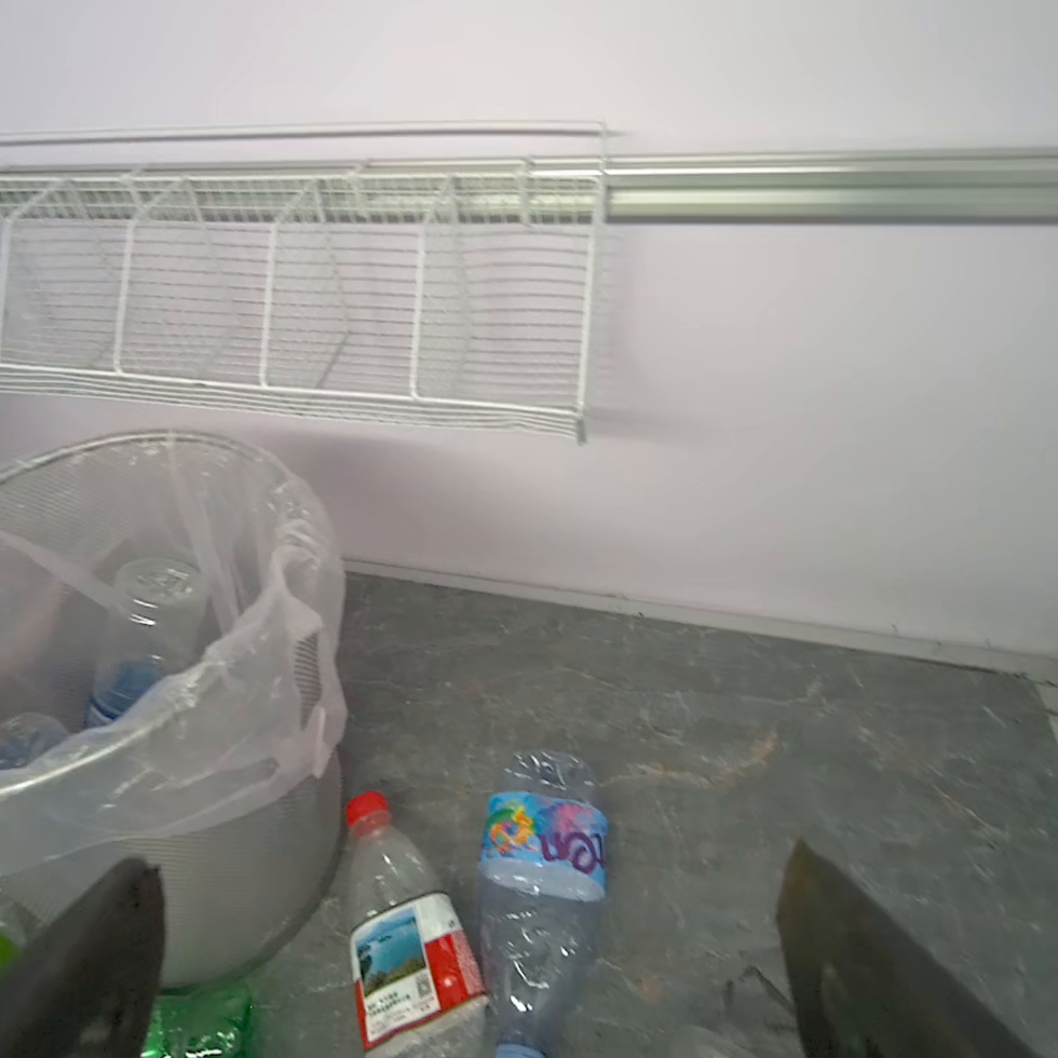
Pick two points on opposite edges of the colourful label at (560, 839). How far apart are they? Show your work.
True span ≈ 8.6 cm
Endpoints: (486, 825), (606, 848)
Apparent span = sqrt((606 - 486)^2 + (848 - 825)^2) = 122 px
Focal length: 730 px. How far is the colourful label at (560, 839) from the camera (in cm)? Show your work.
Depth = focal length * true span / apparent span = 730 * 8.6 / 122 = 51.5 cm
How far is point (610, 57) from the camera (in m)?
0.456
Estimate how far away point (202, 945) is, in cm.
46.2
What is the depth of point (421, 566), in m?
0.795
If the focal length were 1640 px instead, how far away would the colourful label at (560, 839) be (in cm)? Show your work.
Depth = focal length * true span / apparent span = 1640 * 8.6 / 122 = 115.6 cm
